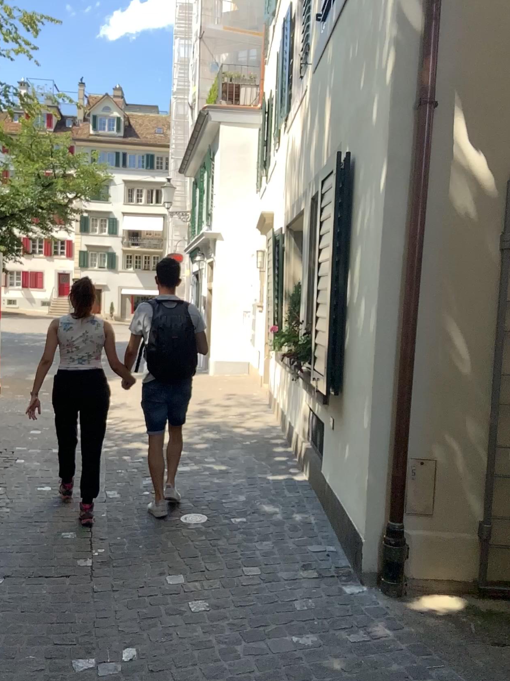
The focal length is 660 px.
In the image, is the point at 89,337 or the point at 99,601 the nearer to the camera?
the point at 99,601

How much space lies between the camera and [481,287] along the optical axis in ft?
11.0

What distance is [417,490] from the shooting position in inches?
136

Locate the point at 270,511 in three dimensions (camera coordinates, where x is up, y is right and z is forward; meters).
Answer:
(-1.20, 0.11, 4.61)

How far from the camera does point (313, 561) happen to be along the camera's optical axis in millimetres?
3762

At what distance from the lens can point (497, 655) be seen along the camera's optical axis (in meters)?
2.84

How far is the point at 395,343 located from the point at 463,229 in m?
0.66

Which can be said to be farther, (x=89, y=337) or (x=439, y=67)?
(x=89, y=337)

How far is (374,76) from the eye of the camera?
145 inches

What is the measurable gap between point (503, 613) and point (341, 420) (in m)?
1.39

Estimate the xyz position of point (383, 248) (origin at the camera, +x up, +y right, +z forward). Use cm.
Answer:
(48, 67, 343)

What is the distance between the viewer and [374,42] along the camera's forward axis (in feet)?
12.3

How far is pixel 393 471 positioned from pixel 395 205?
136 cm

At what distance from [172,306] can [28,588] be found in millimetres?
1951

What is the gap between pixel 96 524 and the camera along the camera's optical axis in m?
4.33

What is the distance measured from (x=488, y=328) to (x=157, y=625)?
2166 mm

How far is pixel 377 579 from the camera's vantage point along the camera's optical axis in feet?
11.4

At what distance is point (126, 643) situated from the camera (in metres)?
2.83

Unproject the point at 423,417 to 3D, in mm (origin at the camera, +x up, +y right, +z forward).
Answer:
(-398, 878, 3438)

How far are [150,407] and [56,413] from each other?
26.4 inches
